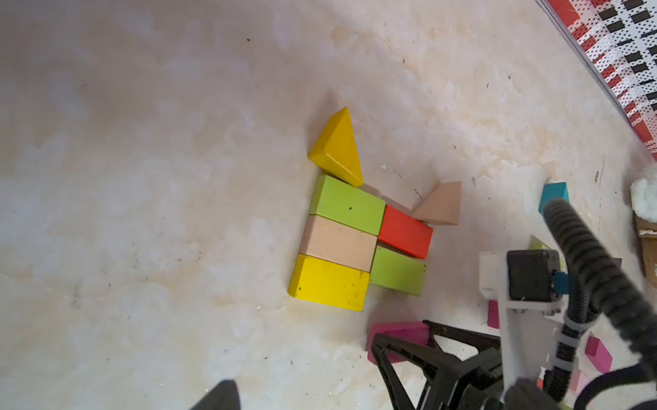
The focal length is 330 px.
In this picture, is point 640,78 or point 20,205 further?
point 640,78

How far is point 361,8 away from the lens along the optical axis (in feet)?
0.96

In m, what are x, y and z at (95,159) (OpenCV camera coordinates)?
(-0.130, -0.024, 0.208)

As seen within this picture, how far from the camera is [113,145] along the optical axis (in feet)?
0.69

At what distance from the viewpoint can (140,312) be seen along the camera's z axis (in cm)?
21.3

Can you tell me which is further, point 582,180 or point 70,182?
point 582,180

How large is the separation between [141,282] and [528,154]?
43.4 centimetres

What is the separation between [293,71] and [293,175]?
0.08m

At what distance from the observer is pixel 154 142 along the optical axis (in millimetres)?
221

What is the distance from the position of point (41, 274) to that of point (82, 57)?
11.4 cm

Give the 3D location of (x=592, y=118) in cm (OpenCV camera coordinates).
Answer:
(43.9, -13.5, 49.0)

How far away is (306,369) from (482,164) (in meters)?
0.28

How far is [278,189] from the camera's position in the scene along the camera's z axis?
0.25 m

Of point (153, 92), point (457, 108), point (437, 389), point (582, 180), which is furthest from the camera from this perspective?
point (582, 180)

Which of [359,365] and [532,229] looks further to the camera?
[532,229]

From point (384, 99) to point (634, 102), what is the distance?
633 mm

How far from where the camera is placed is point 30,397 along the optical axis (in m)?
0.19

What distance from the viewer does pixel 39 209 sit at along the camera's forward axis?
19.7cm

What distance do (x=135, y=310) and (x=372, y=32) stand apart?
0.27 meters

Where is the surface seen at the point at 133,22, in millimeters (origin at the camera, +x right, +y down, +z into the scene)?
(-115, -103, 220)

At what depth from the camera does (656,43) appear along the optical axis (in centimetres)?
46.9

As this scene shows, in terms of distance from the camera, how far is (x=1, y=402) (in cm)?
18.7

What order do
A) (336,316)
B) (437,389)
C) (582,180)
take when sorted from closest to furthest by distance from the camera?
(437,389) → (336,316) → (582,180)
